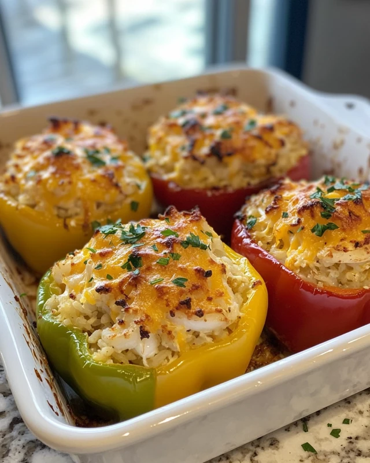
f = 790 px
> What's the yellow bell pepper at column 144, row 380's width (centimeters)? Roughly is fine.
8 cm.
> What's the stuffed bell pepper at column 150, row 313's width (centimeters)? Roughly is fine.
9 cm.
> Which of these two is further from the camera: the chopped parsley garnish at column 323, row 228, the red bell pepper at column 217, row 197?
The red bell pepper.
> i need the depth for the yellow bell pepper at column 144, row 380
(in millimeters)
305 mm.
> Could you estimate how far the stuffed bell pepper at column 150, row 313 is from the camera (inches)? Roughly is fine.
12 in.
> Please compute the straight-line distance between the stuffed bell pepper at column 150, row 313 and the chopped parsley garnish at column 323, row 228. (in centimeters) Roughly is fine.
9 cm.
